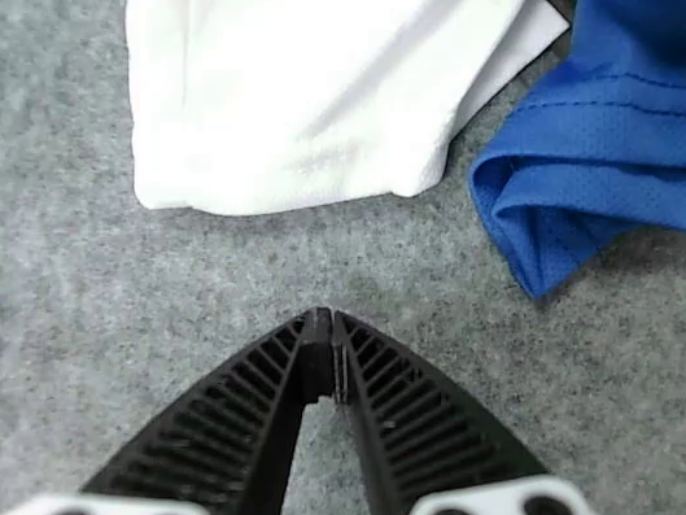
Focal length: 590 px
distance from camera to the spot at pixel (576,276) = 135mm
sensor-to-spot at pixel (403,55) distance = 131mm
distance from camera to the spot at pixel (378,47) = 129mm
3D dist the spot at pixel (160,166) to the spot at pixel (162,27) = 32mm
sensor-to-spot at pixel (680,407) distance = 132mm
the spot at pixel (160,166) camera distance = 134mm
